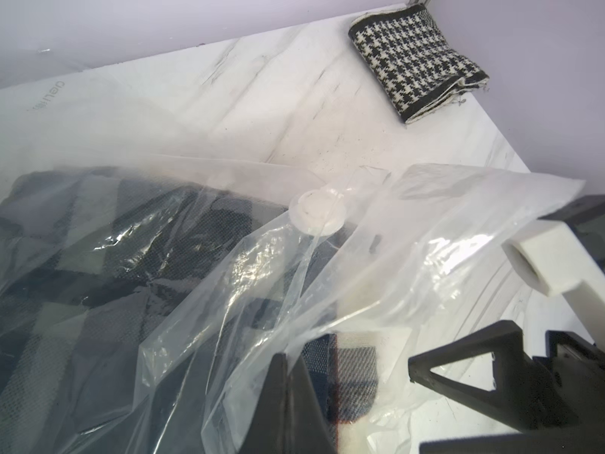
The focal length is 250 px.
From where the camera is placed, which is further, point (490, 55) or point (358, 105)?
point (490, 55)

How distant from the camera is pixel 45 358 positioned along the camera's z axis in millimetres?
180

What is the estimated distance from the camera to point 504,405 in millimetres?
185

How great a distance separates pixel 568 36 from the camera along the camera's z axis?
492mm

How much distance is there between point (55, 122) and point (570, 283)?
0.509 m

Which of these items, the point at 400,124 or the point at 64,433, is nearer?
the point at 64,433

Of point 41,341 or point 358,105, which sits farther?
point 358,105

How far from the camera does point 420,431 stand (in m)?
0.326

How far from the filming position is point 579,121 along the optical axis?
0.517m

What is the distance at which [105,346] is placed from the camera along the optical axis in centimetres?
19.2

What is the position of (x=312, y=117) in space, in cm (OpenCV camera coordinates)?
(1.5, -17.1, 42.1)

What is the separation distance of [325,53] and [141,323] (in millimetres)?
495

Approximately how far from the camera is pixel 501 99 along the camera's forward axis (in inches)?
23.89

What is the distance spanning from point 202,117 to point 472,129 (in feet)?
1.671

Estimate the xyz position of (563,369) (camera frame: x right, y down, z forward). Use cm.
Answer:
(17.0, 8.7, 17.4)

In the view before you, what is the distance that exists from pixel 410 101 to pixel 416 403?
43.4 cm

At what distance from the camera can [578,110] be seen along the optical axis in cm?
51.3

